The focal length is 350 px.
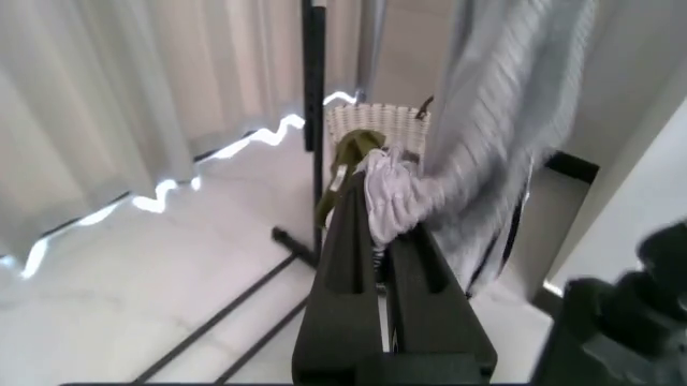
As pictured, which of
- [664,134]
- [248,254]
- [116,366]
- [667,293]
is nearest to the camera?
[667,293]

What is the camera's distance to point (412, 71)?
1.566 metres

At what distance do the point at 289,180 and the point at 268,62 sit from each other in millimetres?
492

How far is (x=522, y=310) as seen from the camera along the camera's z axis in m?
1.033

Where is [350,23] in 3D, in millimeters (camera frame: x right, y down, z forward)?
(39, -842, 1706)

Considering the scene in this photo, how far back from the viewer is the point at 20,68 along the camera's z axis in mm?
871

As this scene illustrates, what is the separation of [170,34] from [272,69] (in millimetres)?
441

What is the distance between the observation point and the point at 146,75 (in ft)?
3.523

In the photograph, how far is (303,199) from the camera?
4.404ft

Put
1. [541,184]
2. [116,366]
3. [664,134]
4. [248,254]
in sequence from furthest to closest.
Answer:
[541,184]
[248,254]
[116,366]
[664,134]

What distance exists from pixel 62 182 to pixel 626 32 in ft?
6.403

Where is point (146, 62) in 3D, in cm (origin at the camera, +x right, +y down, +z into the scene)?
(-59.6, -40.1, 105.0)

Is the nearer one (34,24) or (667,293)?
(667,293)

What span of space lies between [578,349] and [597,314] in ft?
0.185

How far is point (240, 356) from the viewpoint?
0.894m

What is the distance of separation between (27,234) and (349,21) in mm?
1526

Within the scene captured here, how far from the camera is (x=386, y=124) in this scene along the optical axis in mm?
1026

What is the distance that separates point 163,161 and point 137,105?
229mm

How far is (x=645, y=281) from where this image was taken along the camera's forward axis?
0.410m

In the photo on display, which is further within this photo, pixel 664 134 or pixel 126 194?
pixel 126 194

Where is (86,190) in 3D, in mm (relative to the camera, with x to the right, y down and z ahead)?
(-834, -13, 1121)

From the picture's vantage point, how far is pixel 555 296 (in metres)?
1.072

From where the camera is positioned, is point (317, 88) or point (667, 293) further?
point (317, 88)
